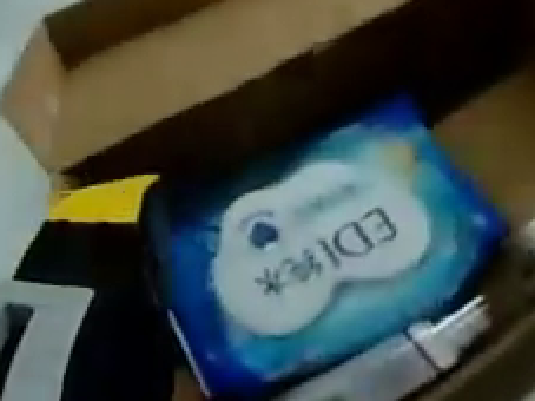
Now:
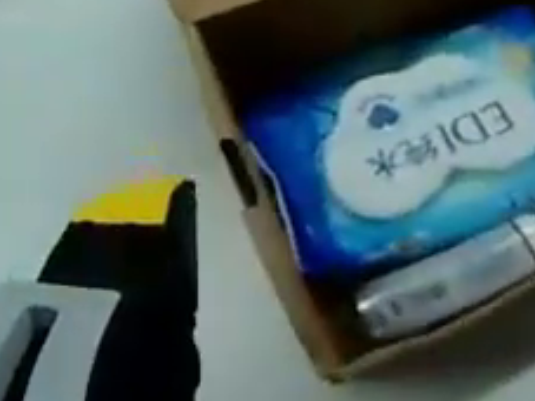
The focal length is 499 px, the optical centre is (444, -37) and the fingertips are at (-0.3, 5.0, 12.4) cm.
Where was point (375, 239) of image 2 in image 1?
[274, 357]
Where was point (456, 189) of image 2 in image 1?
[344, 303]
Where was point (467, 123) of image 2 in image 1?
[349, 234]
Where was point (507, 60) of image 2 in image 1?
[387, 160]
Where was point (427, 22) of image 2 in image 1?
[308, 121]
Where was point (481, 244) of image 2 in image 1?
[376, 355]
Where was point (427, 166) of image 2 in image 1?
[313, 282]
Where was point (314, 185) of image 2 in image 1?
[208, 306]
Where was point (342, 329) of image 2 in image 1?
out of view
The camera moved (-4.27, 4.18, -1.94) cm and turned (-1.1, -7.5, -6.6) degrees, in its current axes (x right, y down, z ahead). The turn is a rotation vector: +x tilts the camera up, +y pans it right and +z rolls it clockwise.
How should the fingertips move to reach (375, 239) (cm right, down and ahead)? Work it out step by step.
In image 1: (274, 357)
Lens distortion: too large to triangulate
Depth by eye ≈ 18.9 cm
Right of the camera ≈ -3.0 cm
Down from the camera ≈ 11.8 cm
From the fingertips = (right, down, depth) - fingertips = (-3.0, 11.8, 18.9) - (-0.3, 5.0, 12.4) = (-2.7, 6.8, 6.5) cm
Would the fingertips close on that exact spot? no
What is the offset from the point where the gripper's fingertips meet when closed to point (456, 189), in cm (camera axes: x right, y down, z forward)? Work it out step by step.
In image 1: (344, 303)
Lens distortion: too large to triangulate
Depth by eye ≈ 21.1 cm
Right of the camera ≈ 0.5 cm
Down from the camera ≈ 10.3 cm
From the fingertips = (right, down, depth) - fingertips = (0.5, 10.3, 21.1) - (-0.3, 5.0, 12.4) = (0.8, 5.3, 8.7) cm
Would the fingertips close on that exact spot? no
